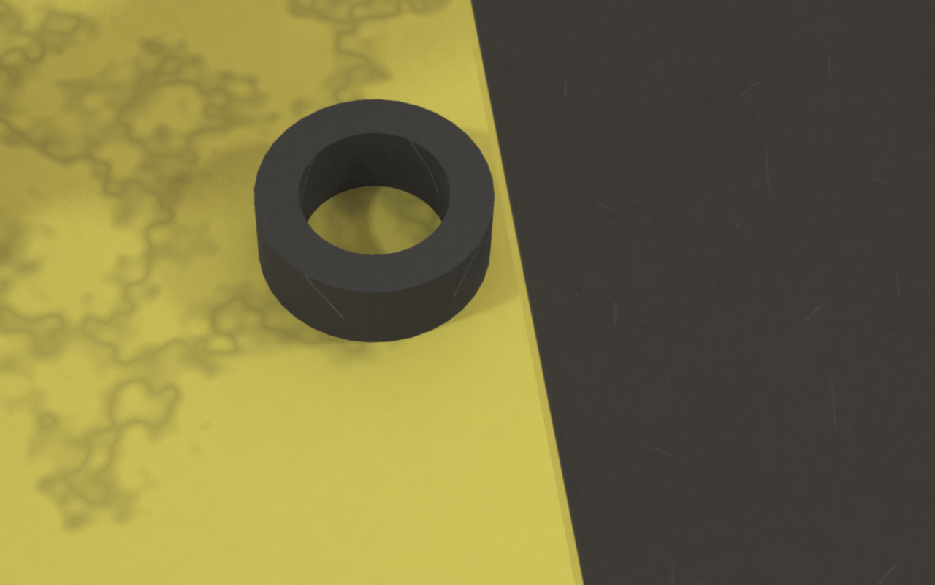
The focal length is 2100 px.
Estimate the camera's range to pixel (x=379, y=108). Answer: I'd say 45.5cm.
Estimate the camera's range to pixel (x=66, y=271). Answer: I'd say 45.2cm.
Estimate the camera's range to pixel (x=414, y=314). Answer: I'd say 43.8cm.
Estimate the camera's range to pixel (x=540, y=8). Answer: I'd say 135.5cm.
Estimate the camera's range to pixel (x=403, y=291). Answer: I'd say 43.0cm.
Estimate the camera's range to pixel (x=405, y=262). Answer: I'd say 43.3cm.
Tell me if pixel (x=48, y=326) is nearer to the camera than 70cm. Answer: Yes
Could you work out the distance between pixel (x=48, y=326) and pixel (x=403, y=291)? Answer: Somewhere around 7.7cm.
